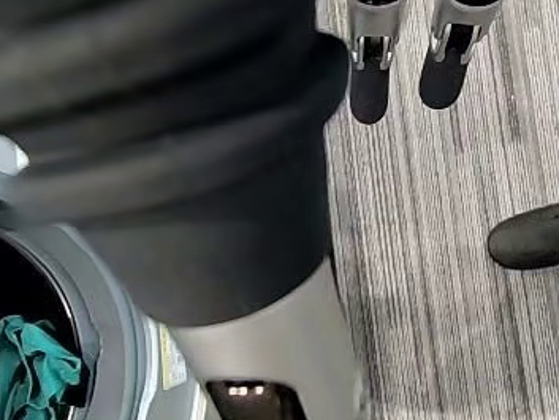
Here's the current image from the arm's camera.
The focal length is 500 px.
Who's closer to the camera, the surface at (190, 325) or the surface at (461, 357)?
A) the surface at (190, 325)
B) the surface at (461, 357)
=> A)
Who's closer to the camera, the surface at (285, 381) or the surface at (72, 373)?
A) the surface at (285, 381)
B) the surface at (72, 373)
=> A)
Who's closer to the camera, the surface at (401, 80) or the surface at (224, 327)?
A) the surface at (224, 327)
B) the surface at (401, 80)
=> A)
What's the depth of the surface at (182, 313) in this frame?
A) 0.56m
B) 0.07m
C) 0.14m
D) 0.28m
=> B)
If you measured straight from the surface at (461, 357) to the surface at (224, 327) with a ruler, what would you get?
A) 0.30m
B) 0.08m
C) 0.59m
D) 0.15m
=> C)
